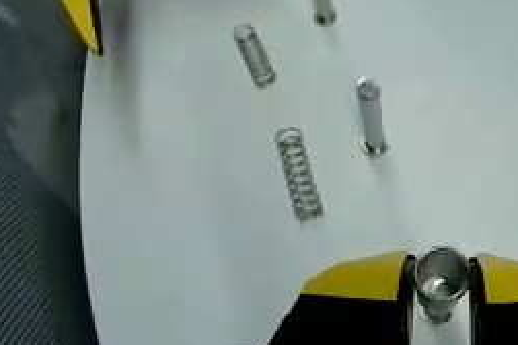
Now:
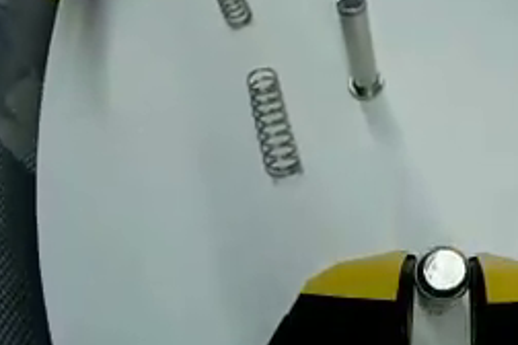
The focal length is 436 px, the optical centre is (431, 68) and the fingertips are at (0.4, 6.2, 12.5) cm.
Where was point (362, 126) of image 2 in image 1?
[372, 178]
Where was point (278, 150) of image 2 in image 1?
[304, 197]
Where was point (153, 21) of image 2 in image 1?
[183, 72]
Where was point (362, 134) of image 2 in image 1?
[372, 184]
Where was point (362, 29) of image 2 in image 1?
[375, 109]
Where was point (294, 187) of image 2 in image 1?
[318, 229]
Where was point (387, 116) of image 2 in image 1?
[392, 169]
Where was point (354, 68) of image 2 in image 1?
[366, 131]
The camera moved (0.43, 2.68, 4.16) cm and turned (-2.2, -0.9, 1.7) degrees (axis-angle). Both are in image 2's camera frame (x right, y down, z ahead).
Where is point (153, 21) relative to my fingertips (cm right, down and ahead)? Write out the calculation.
Same point in image 1: (183, 72)
Lens distortion: too large to triangulate
Estimated depth ≈ 23.6 cm
Right of the camera ≈ -17.8 cm
Down from the camera ≈ -3.0 cm
From the fingertips = (right, down, depth) - fingertips = (-17.8, -3.0, 23.6) - (0.4, 6.2, 12.5) = (-18.2, -9.2, 11.1) cm
Between the fingers? no
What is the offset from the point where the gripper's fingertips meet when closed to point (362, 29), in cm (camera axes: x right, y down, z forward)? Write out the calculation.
Same point in image 1: (375, 109)
Lens distortion: small
Corrected for the turn = (375, 109) rotated by (2.2, 0.9, -1.7) degrees = (383, 94)
Disparity in y = 94 - 29 = 65 px
Pixels from centre = 94 - 68 = 26 px
Depth = (focal length · move down - pixels from centre · move ahead) / disparity = (436 · 2.68 - 26 · 4.16) / 65 = (1168.48 - 108.16) / 65 = 1060.32 / 65 = 16.3 cm
Right of the camera = (x - centre x) · depth / focal length = (362 - 431) · 16.3 / 436 = -2.6 cm
Down from the camera = (y - centre y) · depth / focal length = (29 - 68) · 16.3 / 436 = -1.5 cm
From the fingertips = (right, down, depth) - fingertips = (-2.6, -1.5, 16.3) - (0.4, 6.2, 12.5) = (-3.0, -7.7, 3.8) cm
Between the fingers? no
